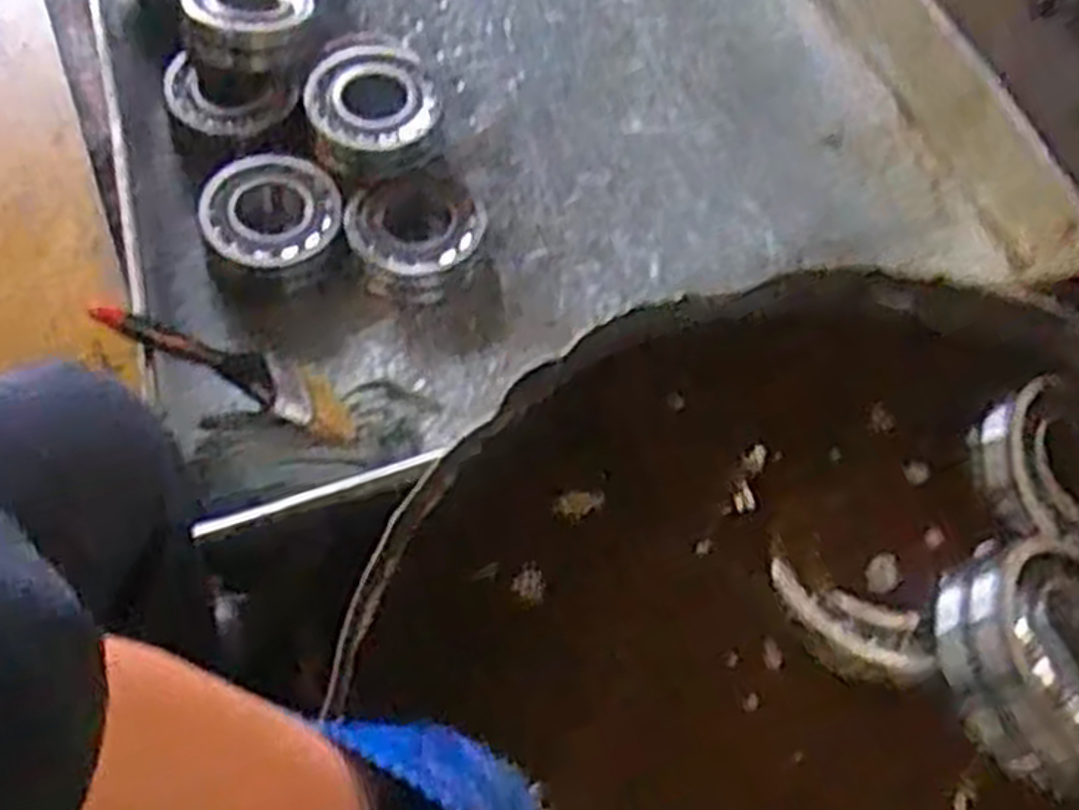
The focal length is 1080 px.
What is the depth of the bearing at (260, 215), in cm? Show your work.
Edge pixels: (196, 215), (343, 215)
Physical size ≈ 12.0 cm
Size in the image = 343 − 196 = 147 px
Distance = focal length × physical size ÷ size in the image = 1080 × 12.0 ÷ 147 = 88.2 cm
